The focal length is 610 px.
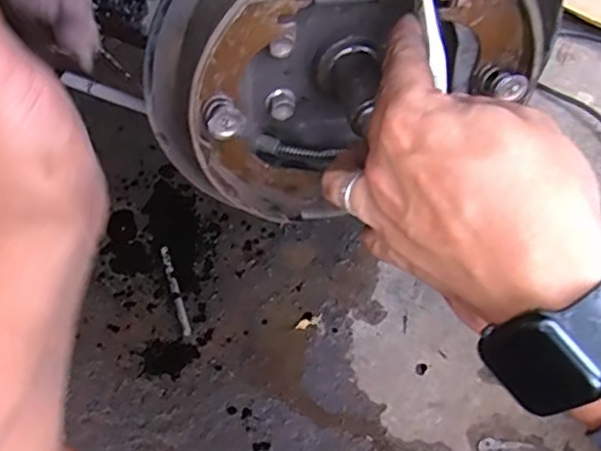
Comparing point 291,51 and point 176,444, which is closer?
point 291,51

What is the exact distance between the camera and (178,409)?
74.5 cm

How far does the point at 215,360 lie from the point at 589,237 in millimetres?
627

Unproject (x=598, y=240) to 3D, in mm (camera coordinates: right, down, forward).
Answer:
(104, 5, 216)

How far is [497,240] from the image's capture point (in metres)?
0.230

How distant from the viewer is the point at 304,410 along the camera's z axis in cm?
74.4

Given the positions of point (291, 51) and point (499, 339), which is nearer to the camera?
point (499, 339)

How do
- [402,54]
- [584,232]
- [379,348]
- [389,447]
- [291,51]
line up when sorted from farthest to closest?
[379,348] > [389,447] > [291,51] > [402,54] > [584,232]

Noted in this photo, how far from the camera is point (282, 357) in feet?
2.570

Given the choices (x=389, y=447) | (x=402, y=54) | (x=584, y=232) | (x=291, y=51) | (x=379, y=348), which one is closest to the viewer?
(x=584, y=232)

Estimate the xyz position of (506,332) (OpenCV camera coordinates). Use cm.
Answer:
(7.5, 3.9, 22.5)

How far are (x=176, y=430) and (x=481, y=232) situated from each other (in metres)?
0.593

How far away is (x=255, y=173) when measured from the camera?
375 millimetres

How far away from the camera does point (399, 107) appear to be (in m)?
0.258

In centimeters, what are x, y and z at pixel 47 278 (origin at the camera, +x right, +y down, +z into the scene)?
(-8.2, 1.7, 19.8)

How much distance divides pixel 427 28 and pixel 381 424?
0.546m

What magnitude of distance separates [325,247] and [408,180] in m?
0.636

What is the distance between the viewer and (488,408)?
74.5 centimetres

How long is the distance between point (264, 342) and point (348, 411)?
0.453ft

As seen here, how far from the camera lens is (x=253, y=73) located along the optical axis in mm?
353

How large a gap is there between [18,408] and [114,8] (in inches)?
10.34

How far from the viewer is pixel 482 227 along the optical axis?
9.19 inches

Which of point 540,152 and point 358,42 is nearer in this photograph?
point 540,152
